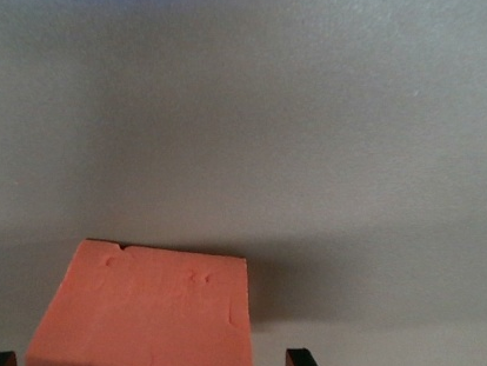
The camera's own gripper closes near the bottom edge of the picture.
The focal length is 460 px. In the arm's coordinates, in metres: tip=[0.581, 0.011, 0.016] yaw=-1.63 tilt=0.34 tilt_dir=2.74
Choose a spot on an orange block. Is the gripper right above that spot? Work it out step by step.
Orange block: at (139, 365)
Where the gripper would land: (152, 359)
Offset right in the picture ≈ 0.004 m
Offset up in the picture ≈ 0.033 m
Picture right, in the arm's axes = (cos(yaw), sin(yaw)) = (cos(-1.63), sin(-1.63)) = (-0.059, -0.998)
Picture up, in the arm's axes = (-sin(yaw), cos(yaw)) = (0.998, -0.059)
Move = offset right × picture right + offset up × picture up = 0.004 × (-0.059, -0.998) + 0.033 × (0.998, -0.059) = (0.033, -0.006) m
Goal = tip + move = (0.581, 0.011) + (0.033, -0.006) = (0.614, 0.005) m
Distance to move = √(0.033² + (-0.006)²) = 0.034 m
Lined up (within 0.02 m)? 0.034 ≥ 0.02, so no
